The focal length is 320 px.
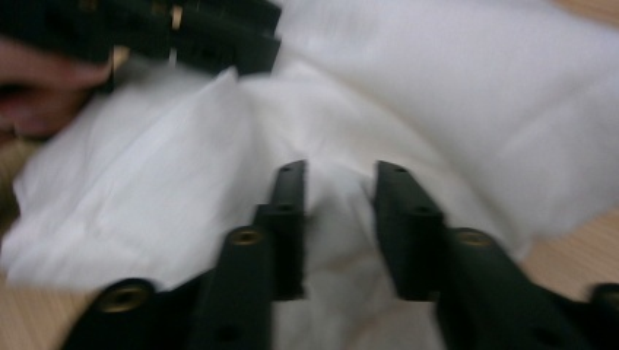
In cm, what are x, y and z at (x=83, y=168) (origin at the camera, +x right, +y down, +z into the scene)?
(-9.9, -0.3, 13.8)

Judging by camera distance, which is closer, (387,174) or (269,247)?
(269,247)

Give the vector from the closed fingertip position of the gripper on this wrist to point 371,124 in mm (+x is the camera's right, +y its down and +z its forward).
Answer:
(19, -29, 31)

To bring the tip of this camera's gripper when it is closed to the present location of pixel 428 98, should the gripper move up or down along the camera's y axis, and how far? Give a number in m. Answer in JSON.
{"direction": "up", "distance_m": 0.043}

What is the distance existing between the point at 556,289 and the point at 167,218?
6.53 inches

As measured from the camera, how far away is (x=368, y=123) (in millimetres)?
143

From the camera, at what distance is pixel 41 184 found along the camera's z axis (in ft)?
0.461

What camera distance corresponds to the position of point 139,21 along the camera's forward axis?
13.2 centimetres

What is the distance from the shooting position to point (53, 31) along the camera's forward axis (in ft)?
0.405

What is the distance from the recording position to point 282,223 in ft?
0.246

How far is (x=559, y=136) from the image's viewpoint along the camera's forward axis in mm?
132

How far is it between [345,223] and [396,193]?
0.089 ft

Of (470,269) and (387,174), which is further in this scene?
(387,174)

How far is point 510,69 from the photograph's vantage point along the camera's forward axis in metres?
0.150

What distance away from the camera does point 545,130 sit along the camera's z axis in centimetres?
13.5

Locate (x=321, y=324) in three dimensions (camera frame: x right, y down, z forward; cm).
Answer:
(0.4, 4.8, 10.1)

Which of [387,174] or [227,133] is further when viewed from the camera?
[227,133]

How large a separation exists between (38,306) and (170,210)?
126mm

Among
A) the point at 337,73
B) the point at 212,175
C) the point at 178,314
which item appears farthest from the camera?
the point at 337,73

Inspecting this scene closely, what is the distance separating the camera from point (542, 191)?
12.8cm

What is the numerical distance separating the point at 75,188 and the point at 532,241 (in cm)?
20.1

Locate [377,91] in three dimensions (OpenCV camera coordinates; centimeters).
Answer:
(3.5, -4.3, 16.3)

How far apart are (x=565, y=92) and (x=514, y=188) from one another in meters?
0.053

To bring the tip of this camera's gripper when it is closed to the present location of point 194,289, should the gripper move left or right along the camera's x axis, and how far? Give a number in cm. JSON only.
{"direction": "left", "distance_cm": 3.1}

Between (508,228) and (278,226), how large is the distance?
0.357 ft

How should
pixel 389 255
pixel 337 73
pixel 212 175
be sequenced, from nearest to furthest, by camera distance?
pixel 389 255
pixel 212 175
pixel 337 73

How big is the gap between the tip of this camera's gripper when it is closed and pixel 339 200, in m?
0.004
